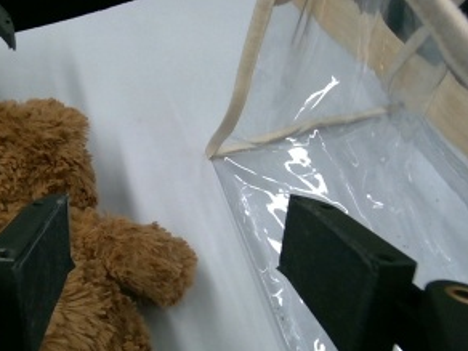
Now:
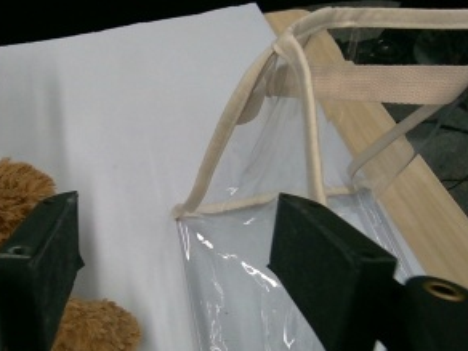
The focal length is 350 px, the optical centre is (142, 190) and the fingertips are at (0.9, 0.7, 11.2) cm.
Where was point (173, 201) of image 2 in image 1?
[204, 142]
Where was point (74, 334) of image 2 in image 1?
[130, 246]
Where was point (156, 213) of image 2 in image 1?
[188, 155]
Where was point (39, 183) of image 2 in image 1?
[71, 113]
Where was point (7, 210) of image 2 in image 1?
[43, 131]
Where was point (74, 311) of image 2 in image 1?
[126, 225]
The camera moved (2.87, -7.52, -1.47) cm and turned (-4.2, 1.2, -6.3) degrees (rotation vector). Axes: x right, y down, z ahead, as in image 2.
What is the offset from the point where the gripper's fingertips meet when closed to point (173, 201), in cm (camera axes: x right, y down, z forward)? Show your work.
Same point in image 1: (204, 142)
Lens distortion: small
With the camera's turn undone = (204, 142) rotated by (4.2, -1.2, 6.3) degrees = (204, 123)
Parallax in y = 123 - 201 = -78 px
Pixels from centre = 123 - 190 = -67 px
Depth = (focal length * move down - pixels from centre * move ahead) / parallax = (350 * (-7.52) - (-67) * (-1.47)) / (-78) = (-2632 - 98.49) / (-78) = -2730.49 / (-78) = 35.0 cm
Right of the camera = (x - centre x) * depth / focal length = (173 - 142) * 35.0 / 350 = 3.1 cm
Down from the camera = (y - centre y) * depth / focal length = (201 - 190) * 35.0 / 350 = 1.1 cm
Offset = (right, down, depth) - fingertips = (3.1, 1.1, 35.0) - (0.9, 0.7, 11.2) = (2.2, 0.4, 23.8) cm
If I closed now, would that point be between the fingertips? no
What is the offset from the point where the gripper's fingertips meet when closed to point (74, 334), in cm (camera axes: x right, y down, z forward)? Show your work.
Same point in image 1: (130, 246)
Lens distortion: small
With the camera's turn undone = (130, 246) rotated by (4.2, -1.2, 6.3) degrees = (118, 218)
Parallax in y = 218 - 334 = -116 px
Pixels from centre = 218 - 190 = 28 px
Depth = (focal length * move down - pixels from centre * move ahead) / parallax = (350 * (-7.52) - 28 * (-1.47)) / (-116) = (-2632 - (-41.16)) / (-116) = -2590.84 / (-116) = 22.3 cm
Right of the camera = (x - centre x) * depth / focal length = (74 - 142) * 22.3 / 350 = -4.3 cm
Down from the camera = (y - centre y) * depth / focal length = (334 - 190) * 22.3 / 350 = 9.2 cm
Offset = (right, down, depth) - fingertips = (-4.3, 9.2, 22.3) - (0.9, 0.7, 11.2) = (-5.2, 8.5, 11.1) cm
If I closed now, would that point be between the fingertips? no
